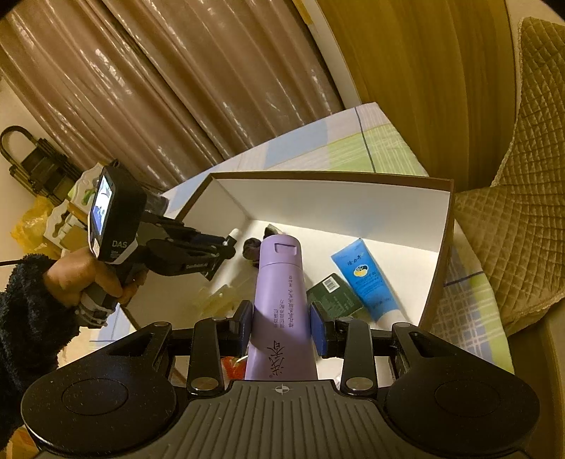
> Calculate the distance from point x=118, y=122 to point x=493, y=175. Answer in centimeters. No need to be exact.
about 197 cm
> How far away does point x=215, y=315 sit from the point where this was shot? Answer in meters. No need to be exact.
about 0.35 m
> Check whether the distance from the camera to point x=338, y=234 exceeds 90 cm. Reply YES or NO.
NO
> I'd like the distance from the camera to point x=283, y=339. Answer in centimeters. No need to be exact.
about 11 cm
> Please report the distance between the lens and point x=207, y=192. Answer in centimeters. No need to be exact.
about 39 cm
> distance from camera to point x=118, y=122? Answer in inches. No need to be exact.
about 52 in
